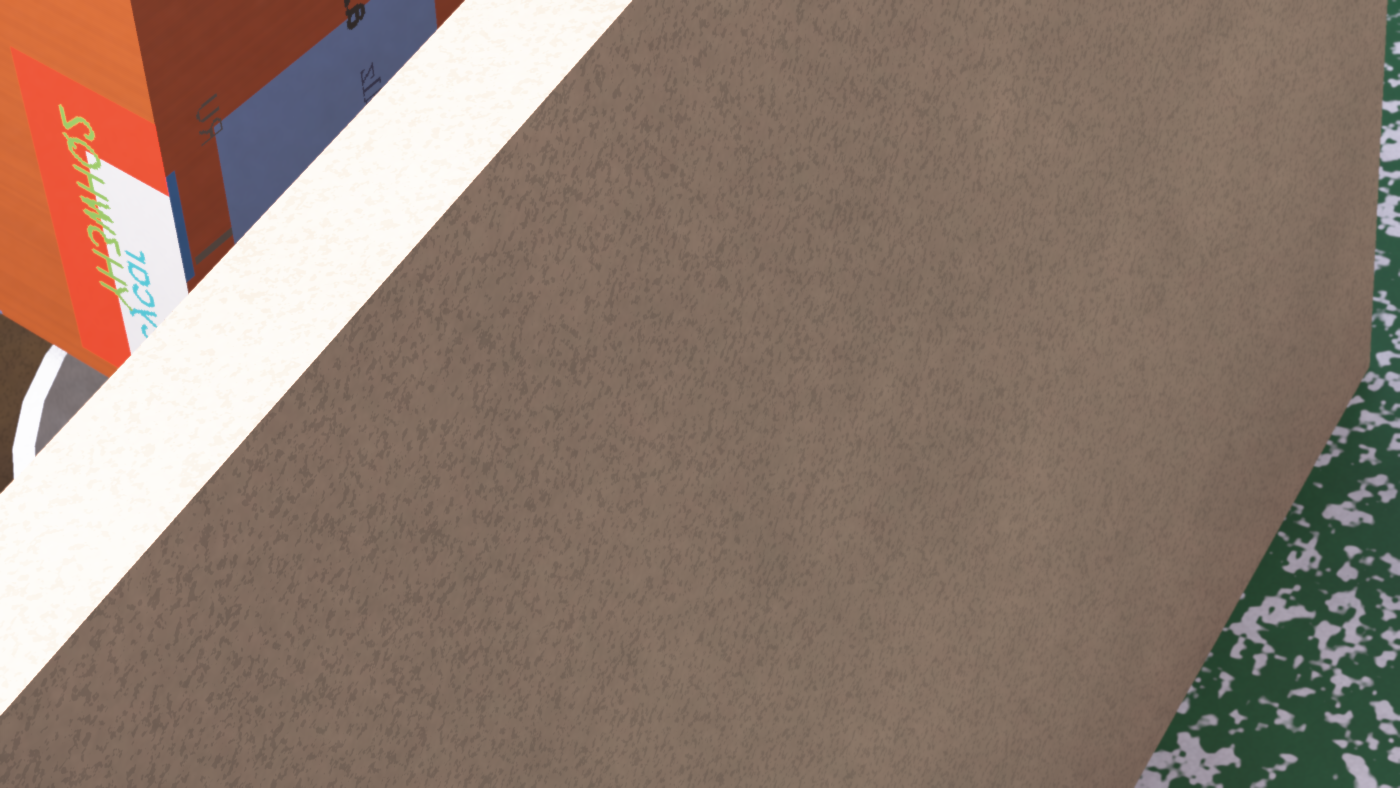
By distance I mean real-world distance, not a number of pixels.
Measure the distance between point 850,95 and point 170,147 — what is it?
67mm

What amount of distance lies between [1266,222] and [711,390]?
0.172 metres

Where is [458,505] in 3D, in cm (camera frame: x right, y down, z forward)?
(-2.0, 0.9, 24.1)

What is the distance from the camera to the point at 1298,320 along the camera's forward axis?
1.499ft

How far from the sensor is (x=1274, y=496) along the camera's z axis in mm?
474

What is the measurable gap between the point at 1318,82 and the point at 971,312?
0.121 metres

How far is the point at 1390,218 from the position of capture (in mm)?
533

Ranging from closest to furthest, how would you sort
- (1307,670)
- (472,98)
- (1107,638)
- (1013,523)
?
(472,98) < (1013,523) < (1107,638) < (1307,670)

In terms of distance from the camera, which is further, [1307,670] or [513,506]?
[1307,670]

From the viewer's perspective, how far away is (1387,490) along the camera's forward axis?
48.5 cm

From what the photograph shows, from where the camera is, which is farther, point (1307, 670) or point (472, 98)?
point (1307, 670)

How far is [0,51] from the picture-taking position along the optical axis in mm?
283

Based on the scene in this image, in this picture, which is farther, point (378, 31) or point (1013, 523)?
point (1013, 523)

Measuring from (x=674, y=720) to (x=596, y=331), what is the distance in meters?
0.054

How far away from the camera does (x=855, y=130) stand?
289mm

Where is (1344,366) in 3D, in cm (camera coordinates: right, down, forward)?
(11.0, -0.5, 49.1)

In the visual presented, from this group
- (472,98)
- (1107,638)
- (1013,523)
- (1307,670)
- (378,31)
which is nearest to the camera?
(472,98)

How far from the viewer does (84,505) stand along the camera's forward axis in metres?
0.208

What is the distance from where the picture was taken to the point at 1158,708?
44.8 cm

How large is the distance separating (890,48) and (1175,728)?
0.195 metres

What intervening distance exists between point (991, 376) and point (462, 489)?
0.382 feet

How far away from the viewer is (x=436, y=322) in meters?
0.230

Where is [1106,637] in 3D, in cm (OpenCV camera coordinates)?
(5.9, 3.5, 41.3)
